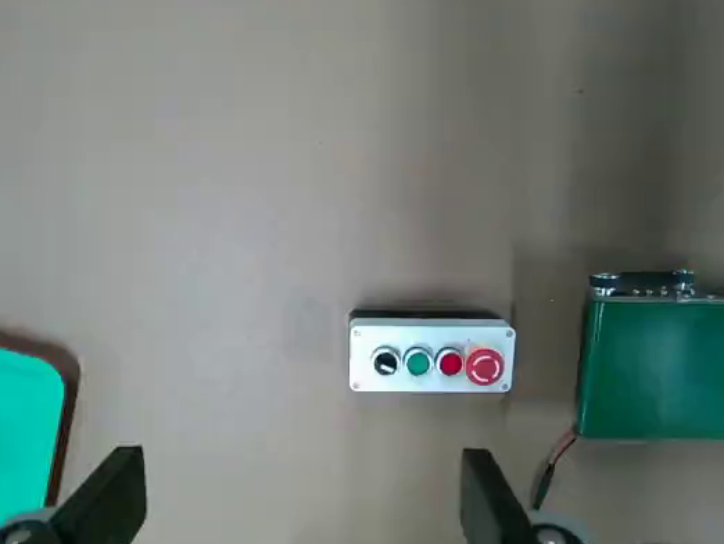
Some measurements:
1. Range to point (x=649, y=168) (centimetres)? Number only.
60
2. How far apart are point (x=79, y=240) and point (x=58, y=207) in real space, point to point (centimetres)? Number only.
4
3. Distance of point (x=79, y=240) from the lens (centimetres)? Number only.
59
